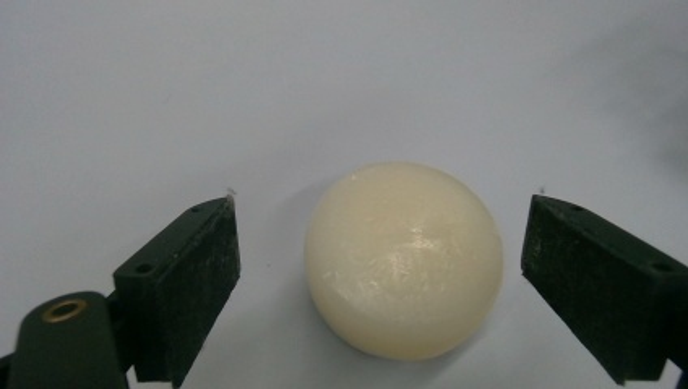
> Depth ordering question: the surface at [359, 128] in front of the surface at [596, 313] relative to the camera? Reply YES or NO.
NO
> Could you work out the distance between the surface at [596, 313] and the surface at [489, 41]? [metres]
0.207 m
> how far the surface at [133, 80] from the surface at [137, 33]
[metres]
0.045 m
